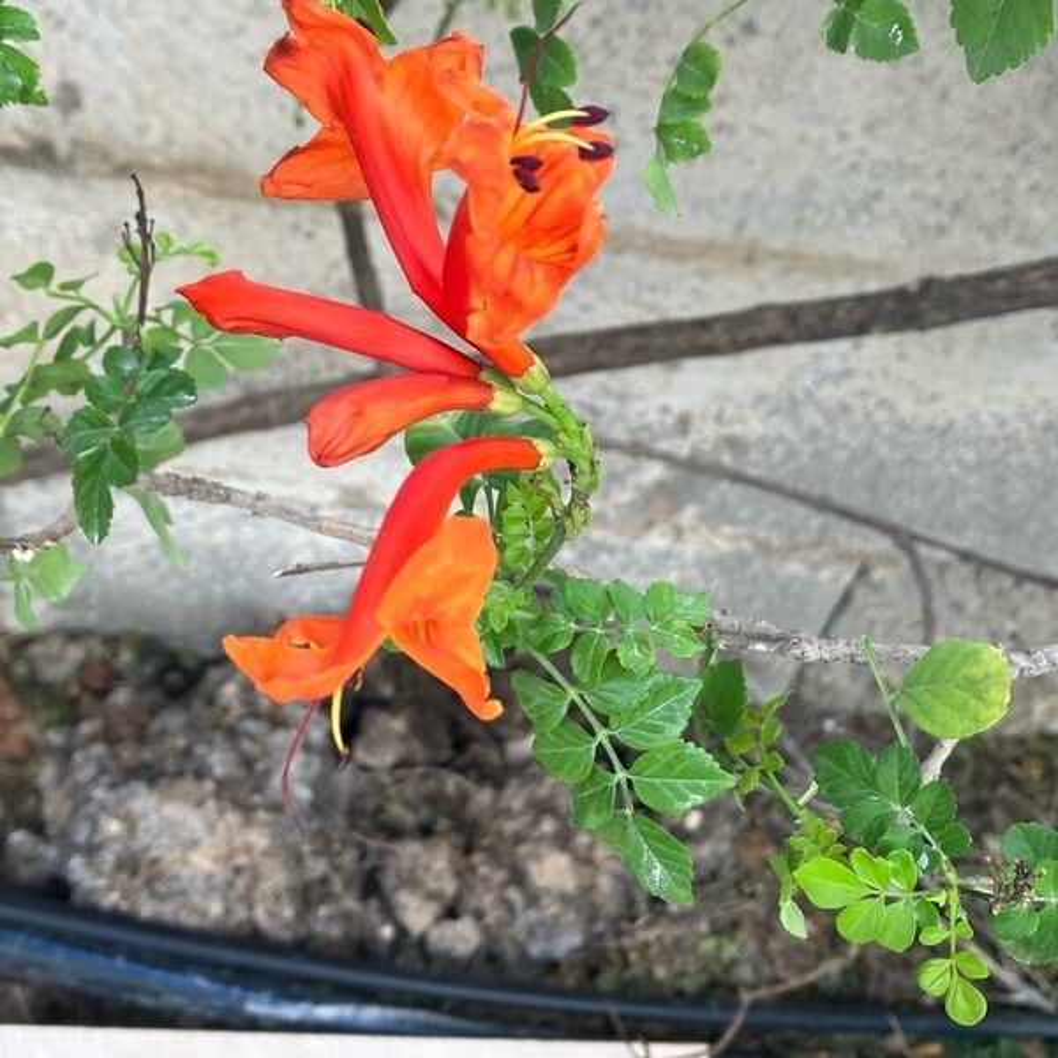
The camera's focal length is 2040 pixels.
Checking: how far is the yellow stamen near (x=337, y=723) from the green stem near (x=591, y=722)? Answer: approx 5.7cm
Is the camera more than 20cm away from pixel (x=32, y=401)? (Y/N) Answer: Y.
Which is the far one, the orange tubular flower near (x=401, y=589) or pixel (x=827, y=226)? Answer: The more distant is pixel (x=827, y=226).
Of the two, the yellow stamen near (x=337, y=723) and the green stem near (x=591, y=722), which is closest to the camera? Answer: The closer one is the yellow stamen.
